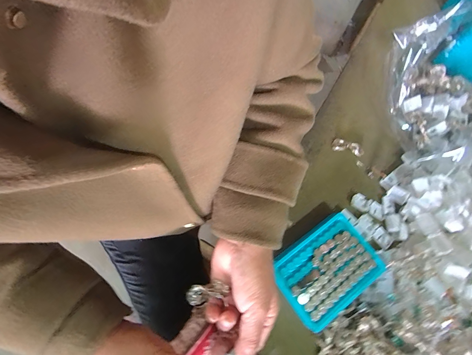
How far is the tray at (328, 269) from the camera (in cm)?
33.3
